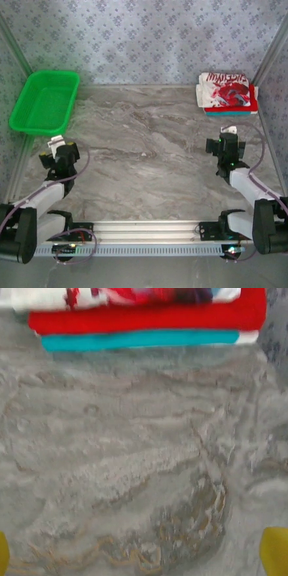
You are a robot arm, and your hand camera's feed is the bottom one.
[INFO] TCP delta to the teal shirt at pixel (138, 339): right 0.3 inches, up 2.3 inches and forward 8.7 inches
[INFO] the red shirt at pixel (144, 319) lateral position vs fingertips: right 0.5 inches
[INFO] forward distance from the gripper tips along the gripper's pointing direction to the red shirt at pixel (144, 319): 8.7 inches
[INFO] Image-frame vertical shift to point the gripper at the red shirt at pixel (144, 319): up
